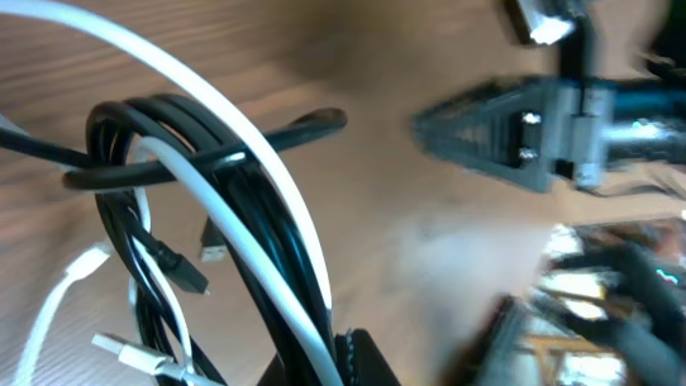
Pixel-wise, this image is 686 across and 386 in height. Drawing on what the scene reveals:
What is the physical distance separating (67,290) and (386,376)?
24.4 centimetres

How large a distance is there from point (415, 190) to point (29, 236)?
0.390 meters

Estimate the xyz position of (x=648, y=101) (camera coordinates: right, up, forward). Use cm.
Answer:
(18.6, 5.5, 25.6)

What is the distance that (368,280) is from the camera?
16.88 inches

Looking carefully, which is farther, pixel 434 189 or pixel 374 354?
pixel 434 189

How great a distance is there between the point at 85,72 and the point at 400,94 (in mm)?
347

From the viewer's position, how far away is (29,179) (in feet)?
0.763

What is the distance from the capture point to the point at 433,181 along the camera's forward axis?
540 millimetres

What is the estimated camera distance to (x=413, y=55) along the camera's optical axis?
54.4 centimetres

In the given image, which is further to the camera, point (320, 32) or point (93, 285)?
point (320, 32)

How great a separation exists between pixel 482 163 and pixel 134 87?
0.238 m

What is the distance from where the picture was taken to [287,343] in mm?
73

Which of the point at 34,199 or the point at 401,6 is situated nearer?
the point at 34,199

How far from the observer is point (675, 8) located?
0.252 m

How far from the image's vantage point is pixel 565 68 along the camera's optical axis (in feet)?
0.833

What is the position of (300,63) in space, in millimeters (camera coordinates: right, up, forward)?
(-41, 124, 399)

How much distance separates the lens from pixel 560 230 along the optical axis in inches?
34.14
